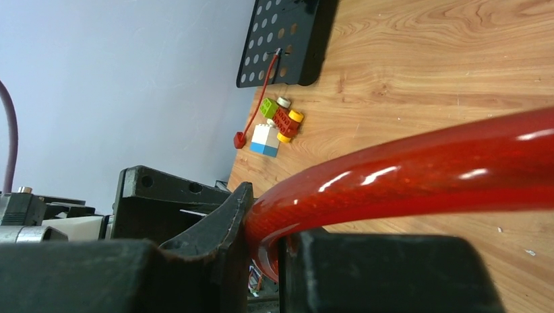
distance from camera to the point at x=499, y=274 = 252 mm
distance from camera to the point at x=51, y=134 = 618 mm
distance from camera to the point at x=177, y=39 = 696 mm
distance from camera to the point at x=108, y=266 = 33 mm
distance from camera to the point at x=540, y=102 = 255 mm
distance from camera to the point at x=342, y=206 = 65 mm
